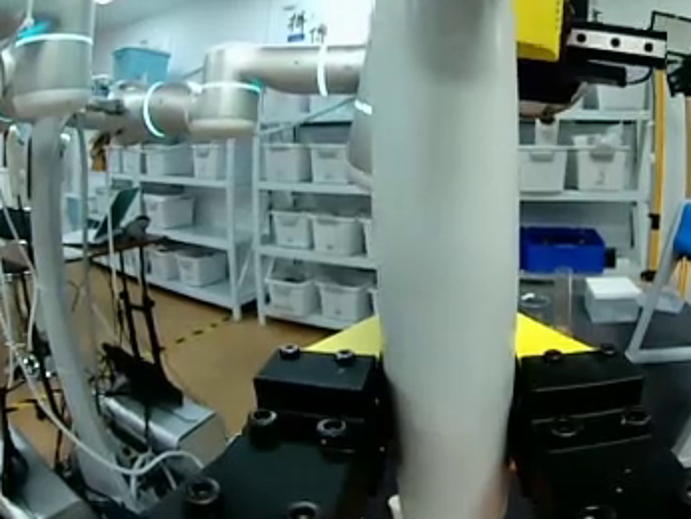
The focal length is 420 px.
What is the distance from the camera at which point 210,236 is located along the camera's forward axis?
310.5 cm

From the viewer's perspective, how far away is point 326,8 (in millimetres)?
2799

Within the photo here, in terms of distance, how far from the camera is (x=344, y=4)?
8.960ft

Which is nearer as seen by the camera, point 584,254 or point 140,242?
point 140,242

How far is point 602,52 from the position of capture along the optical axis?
13.9cm

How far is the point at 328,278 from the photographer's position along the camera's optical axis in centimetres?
288.8

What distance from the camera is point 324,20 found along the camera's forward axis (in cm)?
282.4

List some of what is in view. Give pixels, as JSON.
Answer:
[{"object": "white pipette", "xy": [448, 196]}]

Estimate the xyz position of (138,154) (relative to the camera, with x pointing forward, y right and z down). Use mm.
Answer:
(3268, -1828, -768)

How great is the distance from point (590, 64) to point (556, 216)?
8.430 feet

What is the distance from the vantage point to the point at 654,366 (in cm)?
52.6

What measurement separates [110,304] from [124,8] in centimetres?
299.2

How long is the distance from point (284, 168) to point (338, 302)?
882mm

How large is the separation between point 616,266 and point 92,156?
14.693ft

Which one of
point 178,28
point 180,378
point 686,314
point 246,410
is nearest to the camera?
point 686,314

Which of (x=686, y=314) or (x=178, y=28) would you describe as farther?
(x=178, y=28)

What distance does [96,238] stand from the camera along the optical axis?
155.2cm

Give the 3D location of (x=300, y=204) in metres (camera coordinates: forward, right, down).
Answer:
(3.136, -0.339, -0.398)
